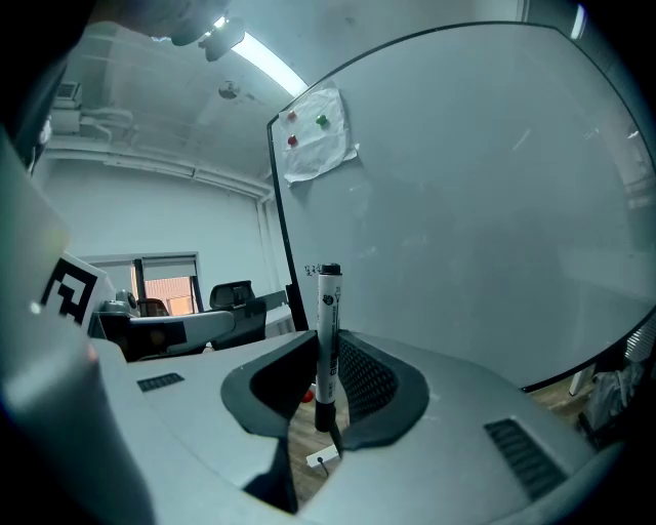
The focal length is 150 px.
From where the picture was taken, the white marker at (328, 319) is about 0.10 m away.
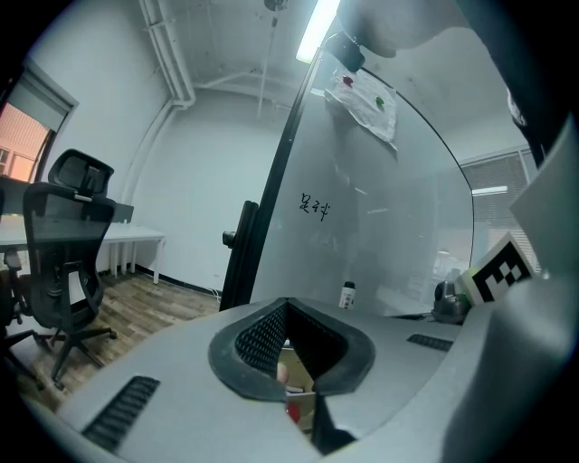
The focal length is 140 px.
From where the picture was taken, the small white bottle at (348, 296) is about 0.14 m away.
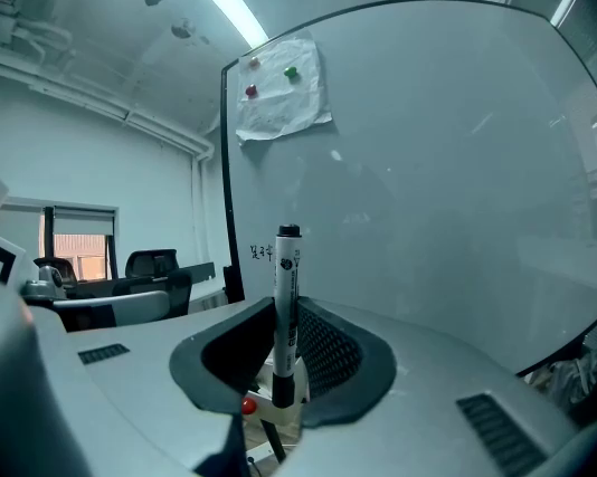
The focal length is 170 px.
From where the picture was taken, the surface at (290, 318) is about 0.11 m away.
